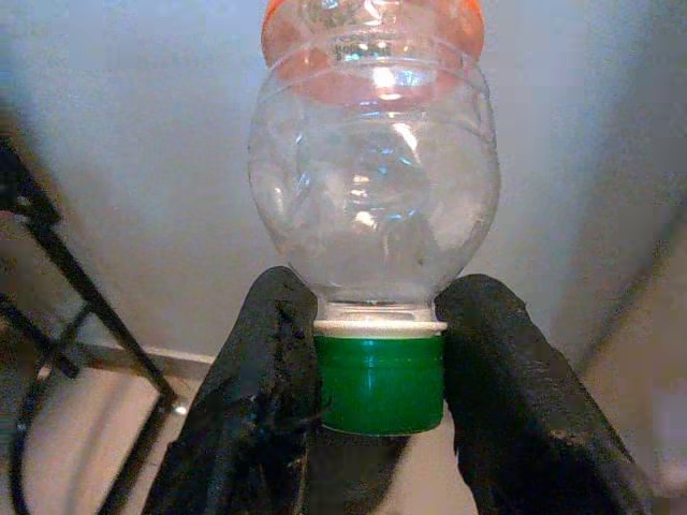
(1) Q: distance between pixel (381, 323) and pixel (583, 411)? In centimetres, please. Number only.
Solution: 3.2
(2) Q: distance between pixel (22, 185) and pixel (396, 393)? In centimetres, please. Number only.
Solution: 59.4
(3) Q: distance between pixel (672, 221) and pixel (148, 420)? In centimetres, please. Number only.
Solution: 85.6
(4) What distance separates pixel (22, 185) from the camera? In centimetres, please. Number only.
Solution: 51.2
